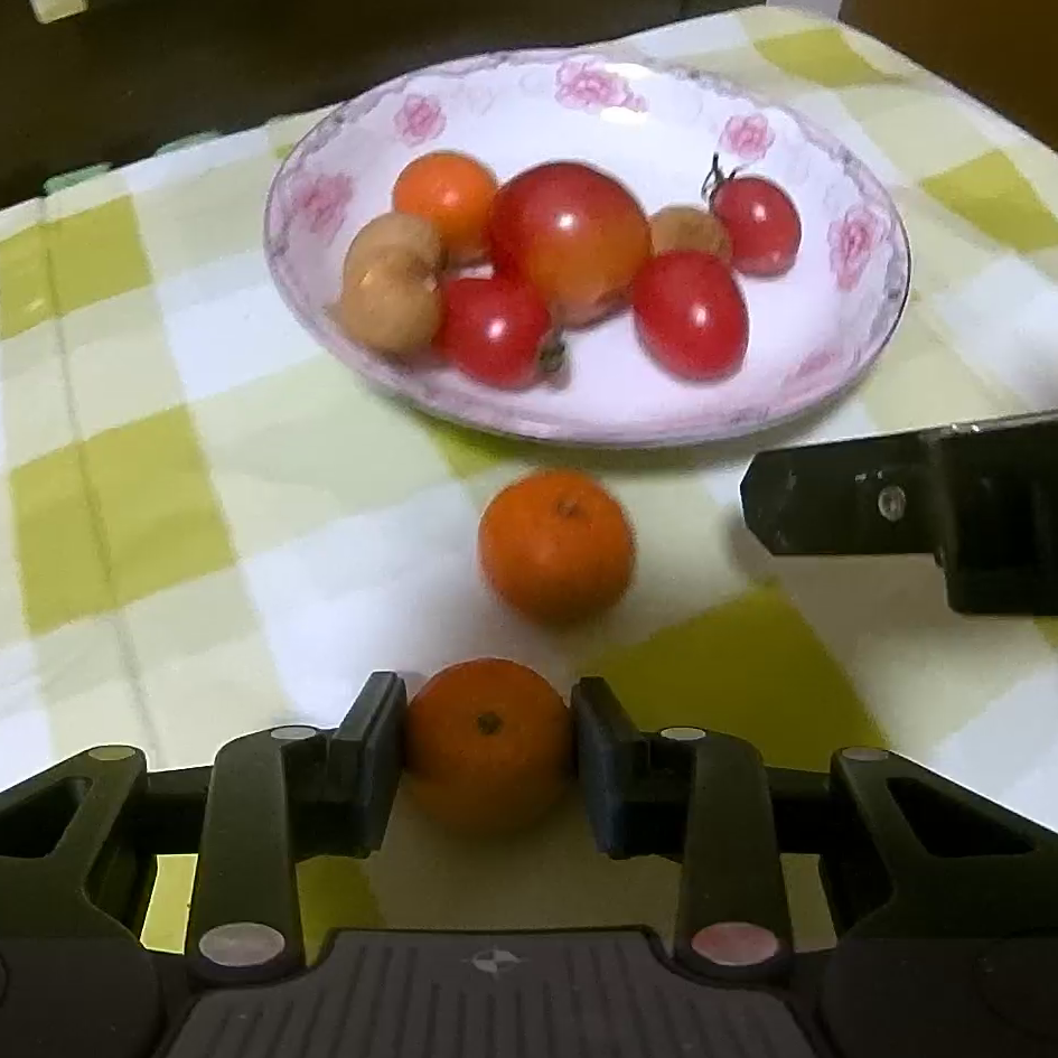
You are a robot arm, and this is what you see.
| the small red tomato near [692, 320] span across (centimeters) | 2.9 |
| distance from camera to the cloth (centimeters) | 20.0 |
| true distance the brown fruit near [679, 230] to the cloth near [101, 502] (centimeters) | 17.0 |
